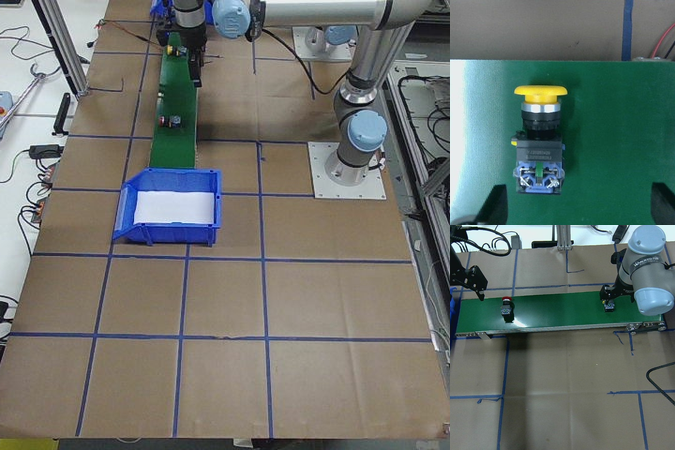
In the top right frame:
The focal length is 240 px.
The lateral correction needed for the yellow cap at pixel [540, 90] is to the left.
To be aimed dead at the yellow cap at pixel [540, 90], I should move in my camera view up.
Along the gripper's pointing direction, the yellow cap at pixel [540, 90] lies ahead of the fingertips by 1.0 inches.
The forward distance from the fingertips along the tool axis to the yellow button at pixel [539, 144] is 0.7 inches.
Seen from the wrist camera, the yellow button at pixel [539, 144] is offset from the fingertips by 1.1 inches to the left.
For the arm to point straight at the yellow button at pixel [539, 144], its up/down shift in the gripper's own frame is 1.0 inches up.
